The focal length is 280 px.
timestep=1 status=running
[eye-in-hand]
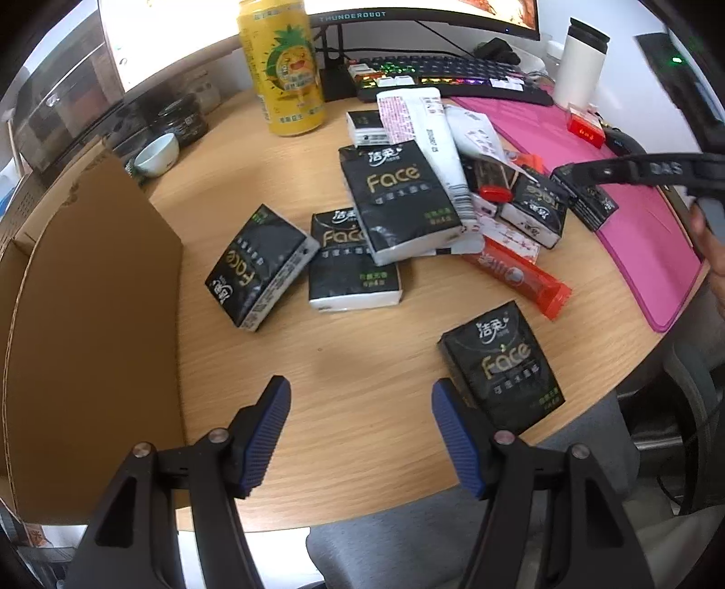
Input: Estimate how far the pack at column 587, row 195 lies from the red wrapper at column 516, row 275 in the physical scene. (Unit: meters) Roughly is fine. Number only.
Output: 0.11
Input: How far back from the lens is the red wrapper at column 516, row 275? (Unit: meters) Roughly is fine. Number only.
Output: 0.15
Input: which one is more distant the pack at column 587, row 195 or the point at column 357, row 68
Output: point at column 357, row 68
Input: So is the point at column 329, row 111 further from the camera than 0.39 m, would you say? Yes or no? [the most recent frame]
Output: no
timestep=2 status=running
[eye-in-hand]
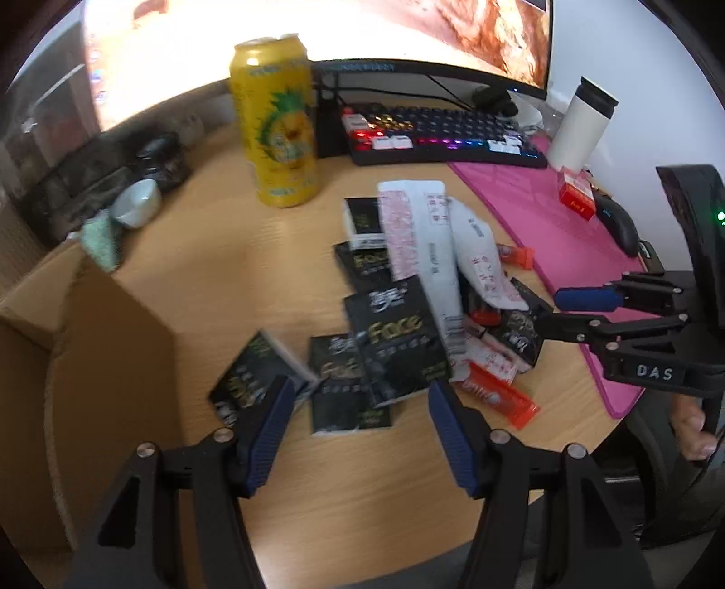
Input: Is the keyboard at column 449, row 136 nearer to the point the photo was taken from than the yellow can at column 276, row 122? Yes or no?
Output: no
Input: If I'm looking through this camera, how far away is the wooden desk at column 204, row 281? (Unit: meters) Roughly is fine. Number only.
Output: 0.21
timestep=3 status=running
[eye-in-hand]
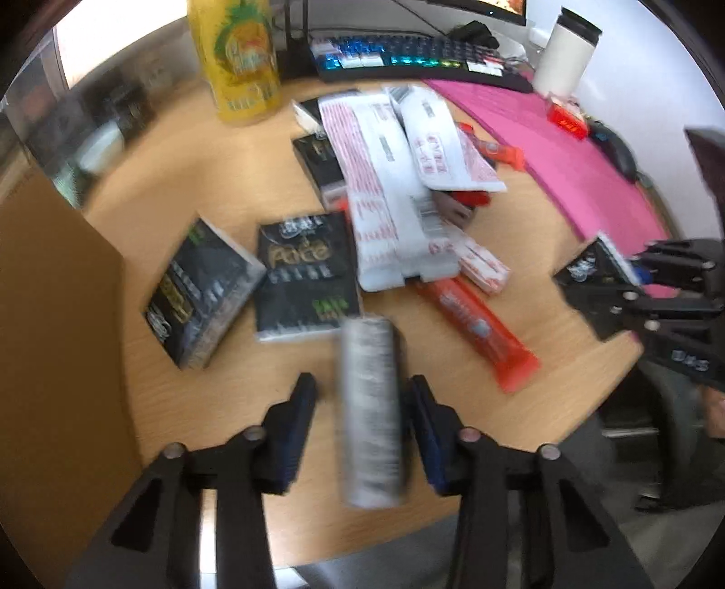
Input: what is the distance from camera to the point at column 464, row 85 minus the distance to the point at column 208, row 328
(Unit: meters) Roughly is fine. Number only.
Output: 0.12
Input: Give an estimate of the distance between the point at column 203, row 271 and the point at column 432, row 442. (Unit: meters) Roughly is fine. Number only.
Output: 0.11
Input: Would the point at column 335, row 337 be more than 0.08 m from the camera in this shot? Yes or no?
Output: yes
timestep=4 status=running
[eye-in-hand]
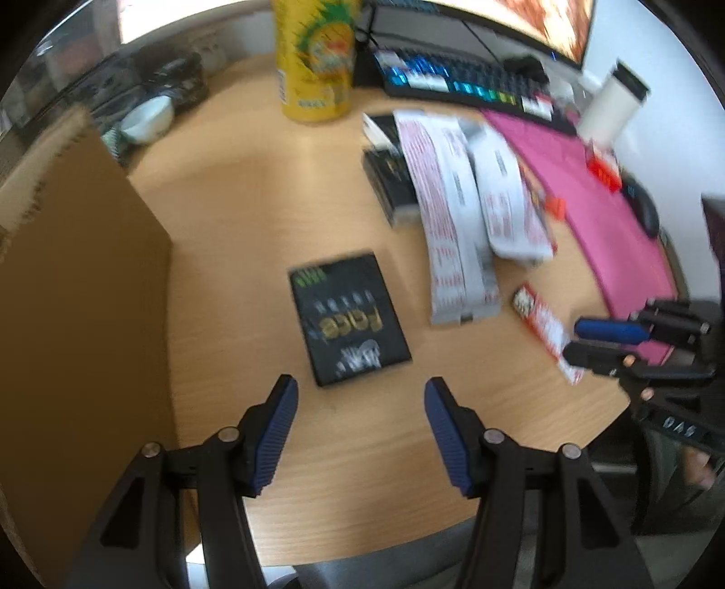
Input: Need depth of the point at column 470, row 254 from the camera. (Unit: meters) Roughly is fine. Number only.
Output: 0.14
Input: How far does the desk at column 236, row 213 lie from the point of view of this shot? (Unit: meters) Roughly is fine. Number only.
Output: 0.16
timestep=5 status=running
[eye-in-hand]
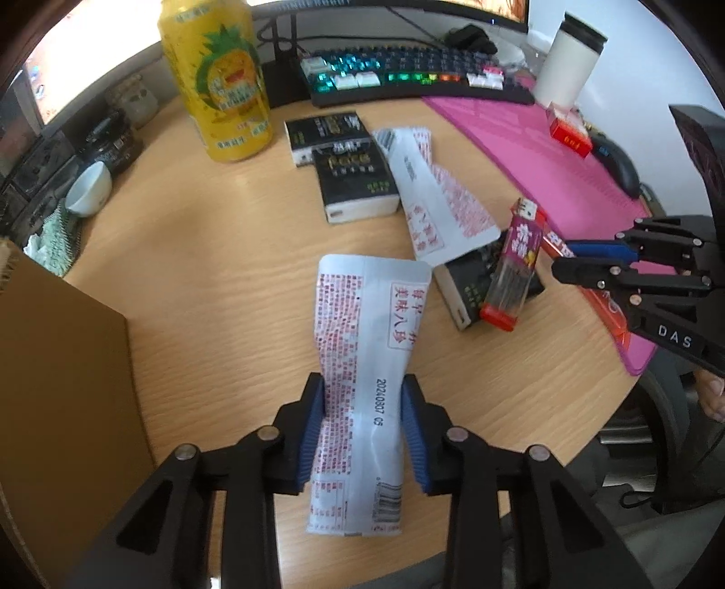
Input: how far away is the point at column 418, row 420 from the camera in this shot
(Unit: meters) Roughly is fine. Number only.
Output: 0.09
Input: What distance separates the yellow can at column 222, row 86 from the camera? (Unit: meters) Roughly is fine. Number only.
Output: 0.12
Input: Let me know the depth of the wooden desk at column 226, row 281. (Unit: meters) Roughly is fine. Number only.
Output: 0.16
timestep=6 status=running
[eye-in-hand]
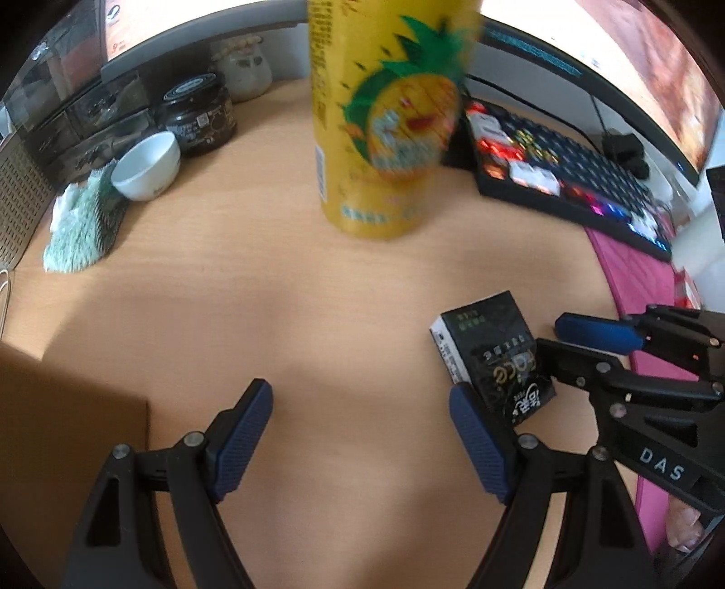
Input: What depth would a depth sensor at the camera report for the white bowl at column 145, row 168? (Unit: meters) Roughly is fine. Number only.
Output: 0.16
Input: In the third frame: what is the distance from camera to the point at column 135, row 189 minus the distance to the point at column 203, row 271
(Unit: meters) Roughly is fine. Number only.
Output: 0.06
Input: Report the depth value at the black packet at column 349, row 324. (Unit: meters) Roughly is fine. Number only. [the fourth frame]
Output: 0.13
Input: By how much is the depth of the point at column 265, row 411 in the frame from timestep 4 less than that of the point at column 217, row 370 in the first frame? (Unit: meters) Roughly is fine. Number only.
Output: 0.06
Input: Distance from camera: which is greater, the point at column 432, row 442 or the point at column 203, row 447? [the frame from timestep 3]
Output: point at column 203, row 447
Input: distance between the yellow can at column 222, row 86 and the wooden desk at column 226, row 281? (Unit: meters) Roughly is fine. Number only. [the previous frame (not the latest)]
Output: 0.13
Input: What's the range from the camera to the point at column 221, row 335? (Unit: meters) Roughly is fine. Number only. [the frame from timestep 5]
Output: 0.14
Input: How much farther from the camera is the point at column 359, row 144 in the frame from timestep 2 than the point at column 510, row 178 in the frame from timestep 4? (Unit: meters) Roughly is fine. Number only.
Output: 0.13
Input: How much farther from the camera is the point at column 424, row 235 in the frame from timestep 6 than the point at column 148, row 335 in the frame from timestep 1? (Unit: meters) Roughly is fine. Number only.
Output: 0.04
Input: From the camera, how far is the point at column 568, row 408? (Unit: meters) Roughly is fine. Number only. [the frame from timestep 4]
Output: 0.14
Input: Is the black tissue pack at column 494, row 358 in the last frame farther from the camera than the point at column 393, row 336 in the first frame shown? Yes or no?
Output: no
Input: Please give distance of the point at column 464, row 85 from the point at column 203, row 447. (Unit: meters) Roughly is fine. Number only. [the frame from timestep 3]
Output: 0.40
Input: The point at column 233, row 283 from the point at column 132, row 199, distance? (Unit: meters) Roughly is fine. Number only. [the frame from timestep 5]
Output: 0.17
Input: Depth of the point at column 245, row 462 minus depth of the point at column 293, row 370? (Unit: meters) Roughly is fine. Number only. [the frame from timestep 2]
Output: -0.08
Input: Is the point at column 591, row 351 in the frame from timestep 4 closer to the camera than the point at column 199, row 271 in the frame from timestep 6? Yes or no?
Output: yes
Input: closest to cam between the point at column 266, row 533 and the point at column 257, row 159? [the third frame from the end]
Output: point at column 266, row 533
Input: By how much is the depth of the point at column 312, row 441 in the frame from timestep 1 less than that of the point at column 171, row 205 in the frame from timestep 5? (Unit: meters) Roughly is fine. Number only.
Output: 0.05
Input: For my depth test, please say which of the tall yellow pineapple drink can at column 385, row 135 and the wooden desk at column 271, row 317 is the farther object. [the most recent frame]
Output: wooden desk
